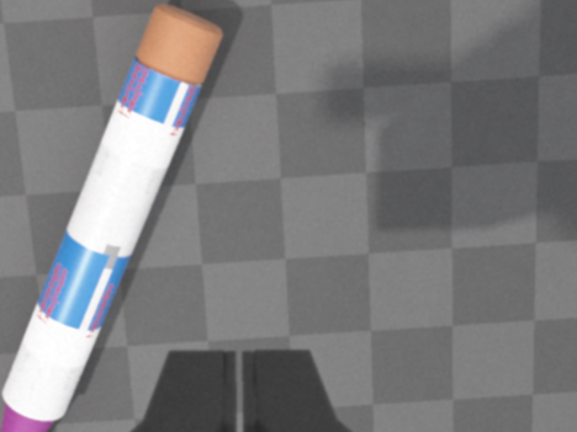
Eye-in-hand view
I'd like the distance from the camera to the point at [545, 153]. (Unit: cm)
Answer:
23.0 cm from the camera.
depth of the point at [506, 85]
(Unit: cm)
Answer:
Somewhere near 22.5 cm.
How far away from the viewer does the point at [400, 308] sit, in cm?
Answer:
23.9 cm from the camera.
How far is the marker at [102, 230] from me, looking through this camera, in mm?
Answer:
That's 212 mm.
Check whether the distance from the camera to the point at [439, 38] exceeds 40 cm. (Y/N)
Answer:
N.
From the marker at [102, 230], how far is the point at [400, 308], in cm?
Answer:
Roughly 7.6 cm.
